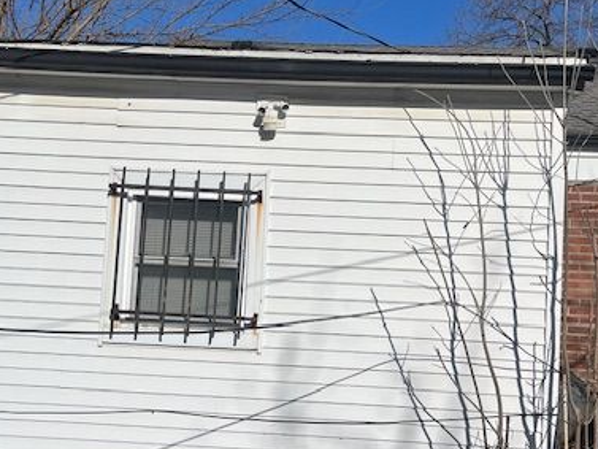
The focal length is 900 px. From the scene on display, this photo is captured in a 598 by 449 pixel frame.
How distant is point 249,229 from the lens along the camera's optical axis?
19.9 ft

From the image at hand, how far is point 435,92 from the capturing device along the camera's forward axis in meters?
5.95

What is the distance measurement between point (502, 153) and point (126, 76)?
2581 mm

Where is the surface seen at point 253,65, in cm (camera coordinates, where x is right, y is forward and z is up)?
(-30, 598, 104)

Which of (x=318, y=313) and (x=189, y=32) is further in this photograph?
(x=189, y=32)

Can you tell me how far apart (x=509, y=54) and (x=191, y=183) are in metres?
2.28

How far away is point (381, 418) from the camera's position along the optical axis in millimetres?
5780

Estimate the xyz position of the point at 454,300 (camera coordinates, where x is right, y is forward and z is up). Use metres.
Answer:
(1.01, 5.79, -0.50)

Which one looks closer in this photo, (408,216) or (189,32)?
(408,216)

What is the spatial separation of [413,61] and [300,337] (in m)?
1.94

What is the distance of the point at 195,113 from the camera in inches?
245

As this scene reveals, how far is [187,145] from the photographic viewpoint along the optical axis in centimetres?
620

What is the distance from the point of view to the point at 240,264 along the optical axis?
6.05m

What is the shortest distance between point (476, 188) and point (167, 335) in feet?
7.48

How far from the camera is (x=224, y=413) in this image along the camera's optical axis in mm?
5931

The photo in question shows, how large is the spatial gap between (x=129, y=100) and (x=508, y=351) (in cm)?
307

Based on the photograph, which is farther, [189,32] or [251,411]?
[189,32]

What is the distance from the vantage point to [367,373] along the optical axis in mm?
5826

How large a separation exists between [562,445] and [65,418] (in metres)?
3.33

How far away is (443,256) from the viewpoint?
230 inches

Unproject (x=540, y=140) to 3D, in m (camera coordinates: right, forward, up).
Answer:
(1.59, 5.86, 0.56)
